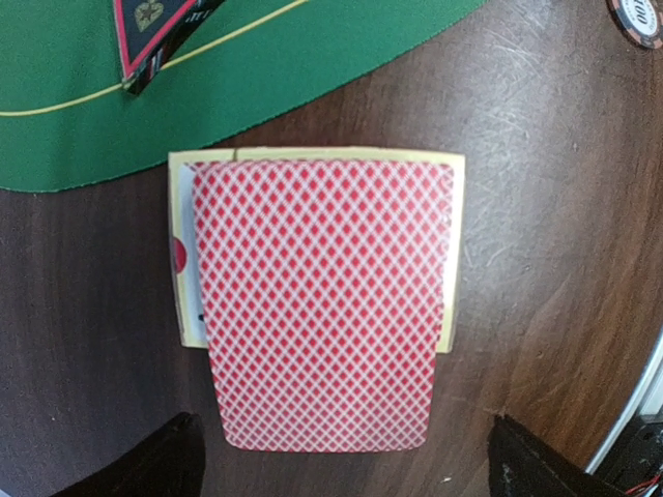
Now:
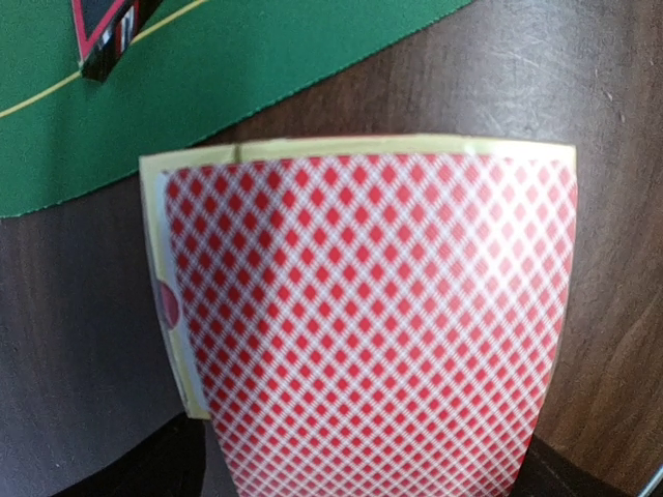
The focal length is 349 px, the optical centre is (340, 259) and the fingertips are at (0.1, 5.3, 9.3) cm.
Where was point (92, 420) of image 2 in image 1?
[93, 367]
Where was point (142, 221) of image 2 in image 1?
[167, 198]
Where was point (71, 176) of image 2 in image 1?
[106, 163]
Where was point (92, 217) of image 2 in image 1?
[120, 196]
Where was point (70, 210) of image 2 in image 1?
[102, 189]
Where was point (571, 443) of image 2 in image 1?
[499, 408]
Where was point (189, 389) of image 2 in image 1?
[187, 322]
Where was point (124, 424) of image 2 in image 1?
[122, 371]
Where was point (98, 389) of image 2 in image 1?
[104, 339]
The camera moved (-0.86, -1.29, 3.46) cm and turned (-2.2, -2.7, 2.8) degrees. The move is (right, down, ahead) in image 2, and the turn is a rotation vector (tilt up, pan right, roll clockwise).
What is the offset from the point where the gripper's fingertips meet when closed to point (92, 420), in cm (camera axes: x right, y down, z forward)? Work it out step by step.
Same point in image 1: (93, 367)
Lens distortion: too large to triangulate
Depth by eye ≈ 10.9 cm
Right of the camera ≈ -10.3 cm
Down from the camera ≈ 6.7 cm
Offset = (right, down, depth) - fingertips = (-10.3, 6.7, 10.9) - (0.1, 5.3, 9.3) = (-10.4, 1.4, 1.6) cm
Between the fingers? no
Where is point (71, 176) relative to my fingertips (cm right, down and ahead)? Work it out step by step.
Same point in image 1: (106, 163)
Lens distortion: too large to triangulate
Depth by eye ≈ 8.0 cm
Right of the camera ≈ -8.0 cm
Down from the camera ≈ -2.5 cm
Offset = (right, down, depth) - fingertips = (-8.0, -2.5, 8.0) - (0.1, 5.3, 9.3) = (-8.1, -7.8, -1.3) cm
Between the fingers? no
